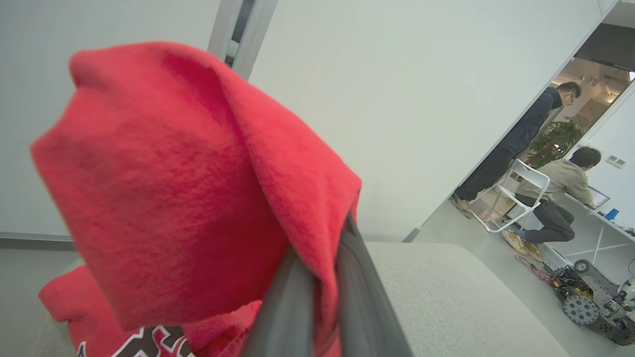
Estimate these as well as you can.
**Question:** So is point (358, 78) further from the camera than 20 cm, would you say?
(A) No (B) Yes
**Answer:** B

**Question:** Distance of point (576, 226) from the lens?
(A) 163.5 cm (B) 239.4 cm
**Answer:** B

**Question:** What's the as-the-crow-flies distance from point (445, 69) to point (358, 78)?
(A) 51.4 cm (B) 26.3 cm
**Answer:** B

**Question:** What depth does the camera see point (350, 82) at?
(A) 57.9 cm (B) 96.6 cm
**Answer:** A

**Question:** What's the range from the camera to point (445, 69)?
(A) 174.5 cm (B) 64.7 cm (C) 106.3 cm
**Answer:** B

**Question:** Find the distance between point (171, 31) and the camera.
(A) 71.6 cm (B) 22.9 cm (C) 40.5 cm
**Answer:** C

